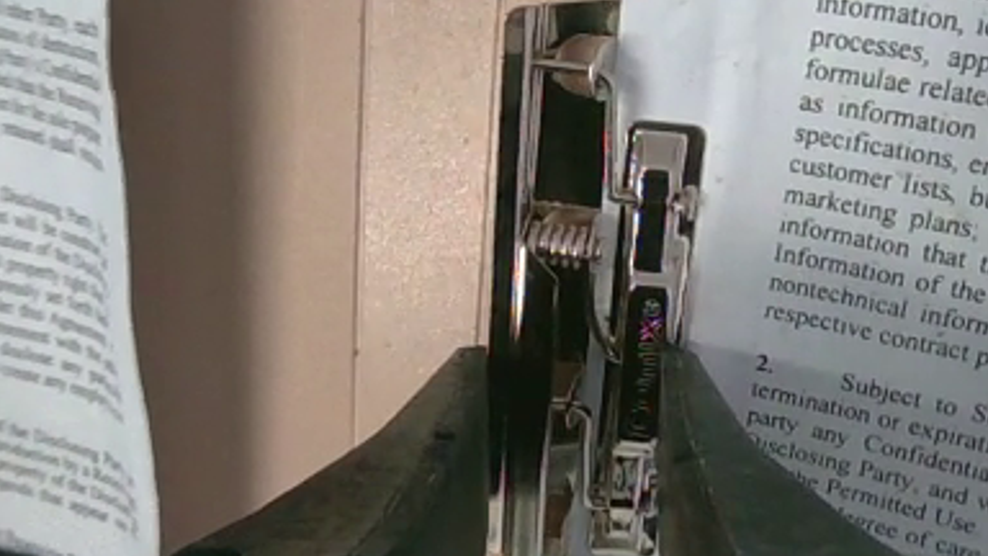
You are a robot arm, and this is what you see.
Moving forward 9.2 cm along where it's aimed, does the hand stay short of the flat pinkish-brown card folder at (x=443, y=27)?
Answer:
No.
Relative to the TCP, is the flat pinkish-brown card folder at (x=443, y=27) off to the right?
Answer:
No.
